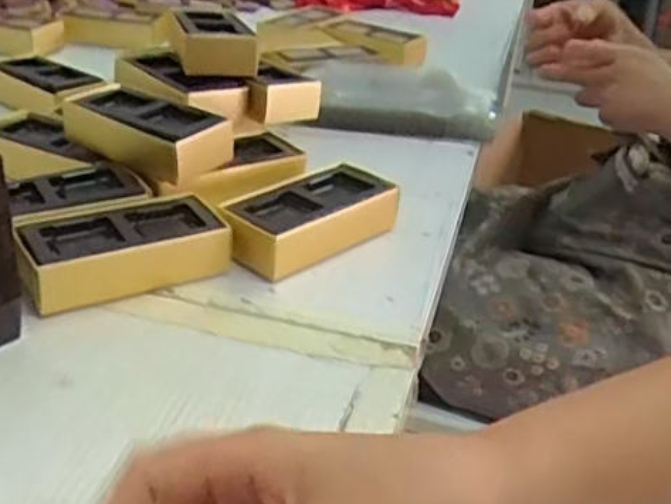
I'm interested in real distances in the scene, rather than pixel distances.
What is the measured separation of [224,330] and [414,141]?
13.04 inches

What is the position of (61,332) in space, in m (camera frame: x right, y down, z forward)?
(-0.146, 0.043, 0.432)

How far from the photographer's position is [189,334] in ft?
1.44

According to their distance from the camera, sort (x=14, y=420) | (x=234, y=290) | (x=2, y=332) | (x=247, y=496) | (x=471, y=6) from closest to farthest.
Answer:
(x=247, y=496) < (x=14, y=420) < (x=2, y=332) < (x=234, y=290) < (x=471, y=6)

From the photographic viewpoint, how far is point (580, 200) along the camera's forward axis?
0.92 meters

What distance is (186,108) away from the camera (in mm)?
555

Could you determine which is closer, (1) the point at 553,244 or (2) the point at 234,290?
(2) the point at 234,290

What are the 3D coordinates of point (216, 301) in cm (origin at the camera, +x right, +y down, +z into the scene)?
(-6.9, 2.9, 46.8)

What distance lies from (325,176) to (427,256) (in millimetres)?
90

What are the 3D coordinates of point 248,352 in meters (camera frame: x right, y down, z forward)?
(-0.045, 0.053, 0.429)

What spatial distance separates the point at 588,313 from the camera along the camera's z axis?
0.81 meters

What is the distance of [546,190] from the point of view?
95.1cm

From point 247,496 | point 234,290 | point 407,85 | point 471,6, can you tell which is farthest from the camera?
point 471,6

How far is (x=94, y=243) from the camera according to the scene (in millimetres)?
468

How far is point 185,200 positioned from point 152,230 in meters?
0.03

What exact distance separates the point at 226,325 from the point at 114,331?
0.197 feet

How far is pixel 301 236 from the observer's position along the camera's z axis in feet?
1.59

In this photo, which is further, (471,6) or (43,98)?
(471,6)

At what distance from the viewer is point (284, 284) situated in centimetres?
48.2

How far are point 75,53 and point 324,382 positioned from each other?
634mm

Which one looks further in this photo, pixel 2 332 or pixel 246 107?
pixel 246 107

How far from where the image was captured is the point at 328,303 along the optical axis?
469mm

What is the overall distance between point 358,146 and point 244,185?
0.616 feet
